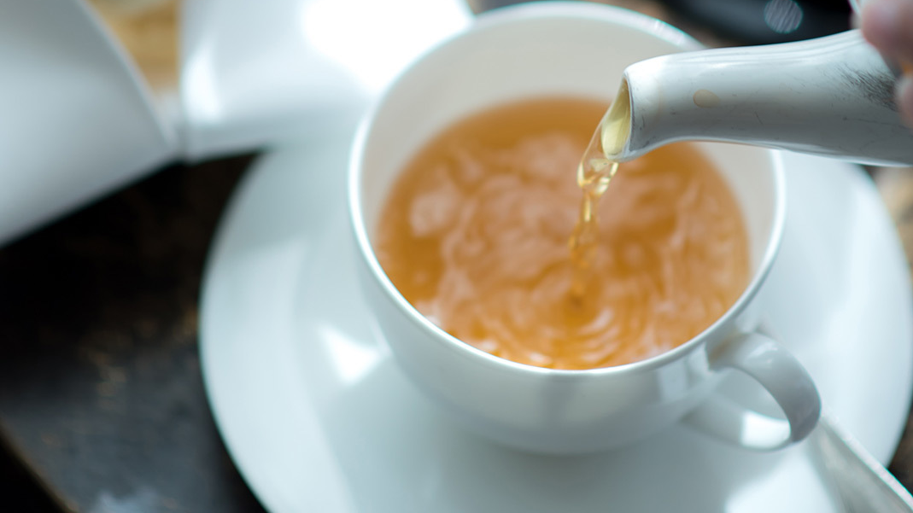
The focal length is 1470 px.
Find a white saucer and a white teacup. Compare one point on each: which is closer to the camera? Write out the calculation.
White saucer: pixel (512, 502), depth ≈ 31.9 cm
White teacup: pixel (574, 395), depth ≈ 28.8 cm
Comparison: 28.8 < 31.9
Answer: white teacup
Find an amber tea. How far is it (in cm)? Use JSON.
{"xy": [559, 241], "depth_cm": 35.2}
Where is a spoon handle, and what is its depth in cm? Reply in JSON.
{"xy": [873, 508], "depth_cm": 31.1}
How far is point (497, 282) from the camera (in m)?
0.345
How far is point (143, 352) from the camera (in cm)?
34.7
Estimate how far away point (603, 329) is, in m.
0.341
